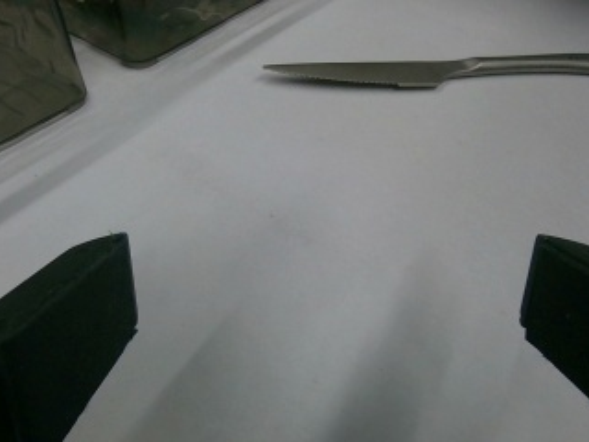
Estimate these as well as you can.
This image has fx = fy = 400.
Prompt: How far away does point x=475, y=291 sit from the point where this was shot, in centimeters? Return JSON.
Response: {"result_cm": 14.4}

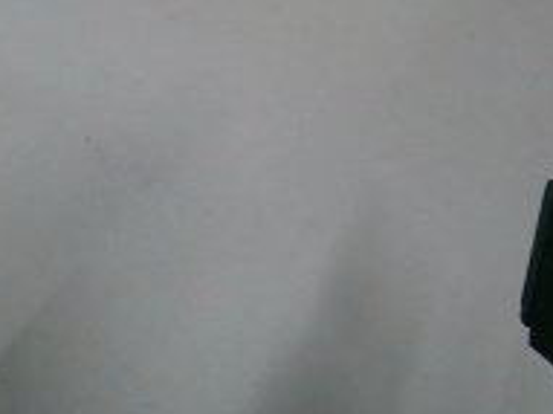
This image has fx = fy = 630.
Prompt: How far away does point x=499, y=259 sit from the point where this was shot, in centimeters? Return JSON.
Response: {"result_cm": 15.9}

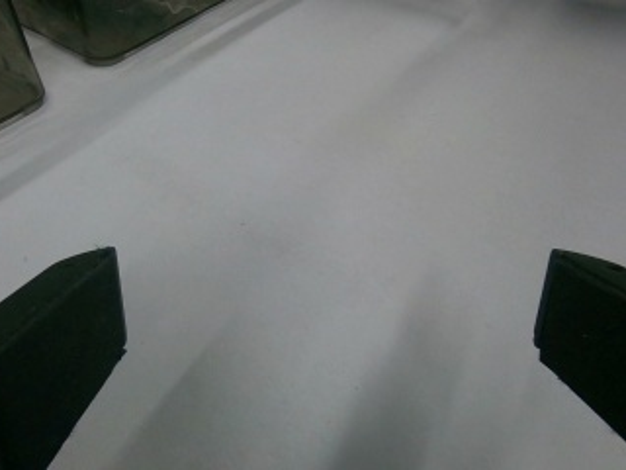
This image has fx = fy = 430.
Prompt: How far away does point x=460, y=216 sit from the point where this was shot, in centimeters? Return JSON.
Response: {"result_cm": 17.0}

